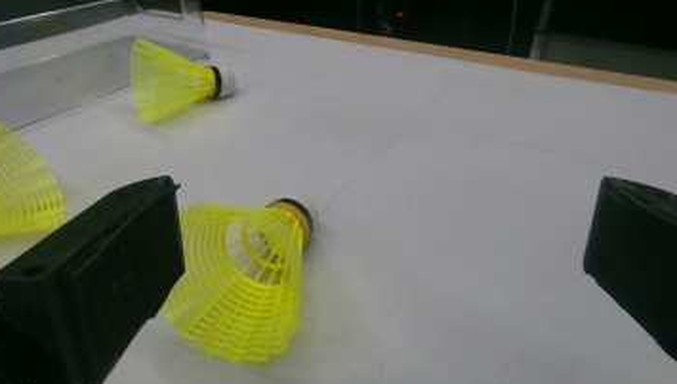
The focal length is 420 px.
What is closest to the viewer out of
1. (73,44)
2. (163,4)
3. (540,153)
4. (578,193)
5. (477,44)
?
(578,193)

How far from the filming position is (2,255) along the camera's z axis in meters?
0.215

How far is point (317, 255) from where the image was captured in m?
0.209

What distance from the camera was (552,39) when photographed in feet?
4.418

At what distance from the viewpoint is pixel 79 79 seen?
1.124 feet

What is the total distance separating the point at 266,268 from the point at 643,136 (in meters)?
0.288

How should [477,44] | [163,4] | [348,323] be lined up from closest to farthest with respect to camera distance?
[348,323]
[163,4]
[477,44]

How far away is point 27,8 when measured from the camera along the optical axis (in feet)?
1.338

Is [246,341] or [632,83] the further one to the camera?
[632,83]

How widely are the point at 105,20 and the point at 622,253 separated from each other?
0.387 meters

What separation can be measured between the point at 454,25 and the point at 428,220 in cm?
147.8

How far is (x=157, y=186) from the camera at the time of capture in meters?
0.082

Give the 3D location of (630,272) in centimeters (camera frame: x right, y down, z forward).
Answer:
(5.6, 1.5, 7.8)

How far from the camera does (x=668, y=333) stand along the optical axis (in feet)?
0.235

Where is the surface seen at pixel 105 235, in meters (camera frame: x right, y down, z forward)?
(-0.037, 0.007, 0.067)

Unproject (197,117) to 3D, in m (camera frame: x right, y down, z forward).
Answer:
(-0.113, -0.060, 0.334)

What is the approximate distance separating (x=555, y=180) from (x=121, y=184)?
0.893 feet

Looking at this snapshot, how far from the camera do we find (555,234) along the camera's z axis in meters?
0.217

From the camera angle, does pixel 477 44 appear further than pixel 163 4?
Yes

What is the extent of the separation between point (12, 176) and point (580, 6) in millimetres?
1510

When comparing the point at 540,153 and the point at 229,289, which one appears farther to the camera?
the point at 540,153

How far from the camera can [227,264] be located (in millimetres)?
186

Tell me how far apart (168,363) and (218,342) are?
0.79 inches
